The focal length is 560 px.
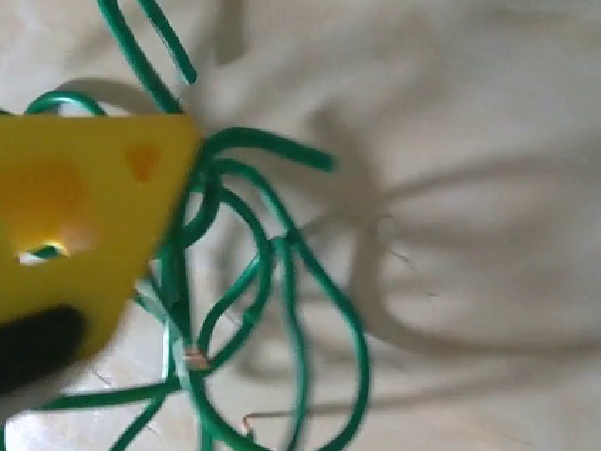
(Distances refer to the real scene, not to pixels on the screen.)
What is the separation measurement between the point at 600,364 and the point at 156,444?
0.11m

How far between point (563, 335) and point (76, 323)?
89 mm

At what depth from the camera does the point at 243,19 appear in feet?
0.38

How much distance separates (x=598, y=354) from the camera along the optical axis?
0.337ft

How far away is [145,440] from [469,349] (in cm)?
8.7

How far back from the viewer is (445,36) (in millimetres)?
103

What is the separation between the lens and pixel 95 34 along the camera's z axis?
12.7 centimetres

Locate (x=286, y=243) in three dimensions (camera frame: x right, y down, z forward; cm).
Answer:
(-0.3, 0.4, 11.8)

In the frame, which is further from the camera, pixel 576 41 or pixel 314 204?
pixel 314 204

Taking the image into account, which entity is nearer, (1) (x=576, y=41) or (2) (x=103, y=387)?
(1) (x=576, y=41)

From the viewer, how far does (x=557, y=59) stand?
0.10m

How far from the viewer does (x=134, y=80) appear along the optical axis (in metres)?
0.13

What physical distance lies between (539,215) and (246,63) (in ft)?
0.21

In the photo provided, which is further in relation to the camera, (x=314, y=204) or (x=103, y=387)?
(x=103, y=387)

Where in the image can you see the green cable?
(291,325)

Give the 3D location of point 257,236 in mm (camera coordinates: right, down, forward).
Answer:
(-9, 3, 120)

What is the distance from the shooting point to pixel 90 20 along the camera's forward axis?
127mm

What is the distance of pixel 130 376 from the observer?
0.14 metres
